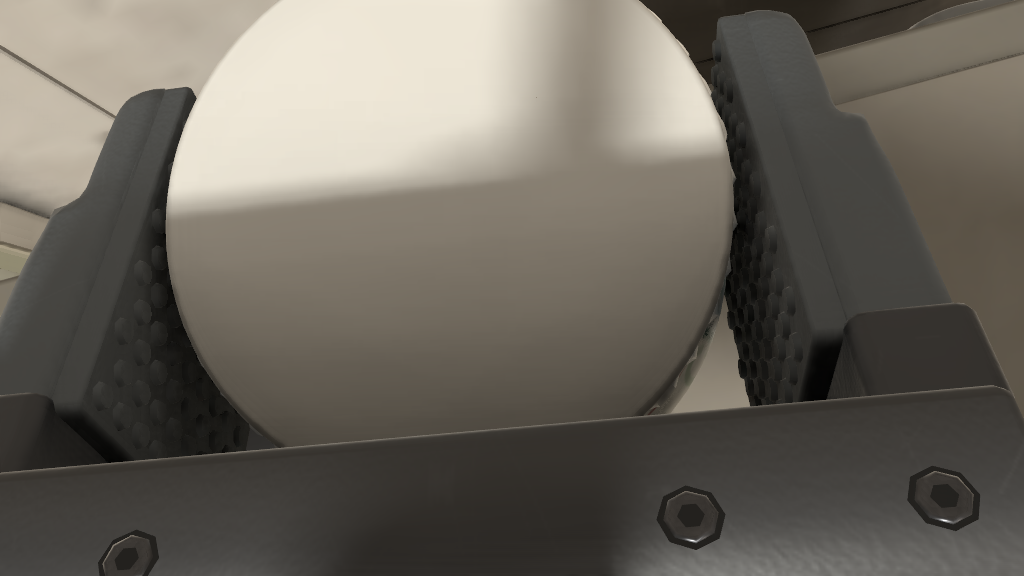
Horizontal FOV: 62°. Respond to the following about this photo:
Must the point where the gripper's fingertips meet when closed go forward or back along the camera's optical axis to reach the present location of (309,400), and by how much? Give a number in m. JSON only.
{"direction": "back", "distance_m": 0.034}

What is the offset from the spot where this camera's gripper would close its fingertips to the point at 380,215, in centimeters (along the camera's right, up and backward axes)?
(-0.9, -1.2, 3.2)

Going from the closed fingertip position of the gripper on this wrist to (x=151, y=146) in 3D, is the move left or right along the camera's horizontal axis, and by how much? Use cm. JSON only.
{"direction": "left", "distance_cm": 4.0}

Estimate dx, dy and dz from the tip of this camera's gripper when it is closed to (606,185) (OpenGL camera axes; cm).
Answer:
(1.7, -0.9, 3.4)

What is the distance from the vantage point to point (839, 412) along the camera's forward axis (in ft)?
0.216

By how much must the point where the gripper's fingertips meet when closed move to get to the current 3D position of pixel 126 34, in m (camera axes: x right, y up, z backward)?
(-0.182, 0.104, -0.288)

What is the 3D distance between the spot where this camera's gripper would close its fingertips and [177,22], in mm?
347

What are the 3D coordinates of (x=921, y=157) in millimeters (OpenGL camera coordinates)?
(169, 54, -352)

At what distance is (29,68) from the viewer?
42.7 cm

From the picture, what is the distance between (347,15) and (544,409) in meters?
0.052

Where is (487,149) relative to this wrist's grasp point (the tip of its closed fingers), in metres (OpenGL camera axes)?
(0.003, -0.005, 0.032)

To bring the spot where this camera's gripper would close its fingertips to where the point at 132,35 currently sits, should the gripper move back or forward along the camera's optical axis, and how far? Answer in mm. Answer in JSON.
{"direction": "forward", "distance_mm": 290}

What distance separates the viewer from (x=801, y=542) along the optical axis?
6.0 cm

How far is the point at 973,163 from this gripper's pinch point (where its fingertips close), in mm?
295

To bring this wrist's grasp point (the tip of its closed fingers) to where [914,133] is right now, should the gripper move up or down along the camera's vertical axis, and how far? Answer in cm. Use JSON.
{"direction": "up", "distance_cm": 4.4}

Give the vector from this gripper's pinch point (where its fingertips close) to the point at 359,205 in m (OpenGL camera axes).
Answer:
(-0.011, -0.011, 0.032)

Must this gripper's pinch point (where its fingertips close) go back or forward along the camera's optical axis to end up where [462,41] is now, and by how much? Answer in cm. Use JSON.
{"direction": "back", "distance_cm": 3.0}

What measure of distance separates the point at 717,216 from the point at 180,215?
0.202 ft

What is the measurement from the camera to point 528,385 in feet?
0.305

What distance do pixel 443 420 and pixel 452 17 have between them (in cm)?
4.7
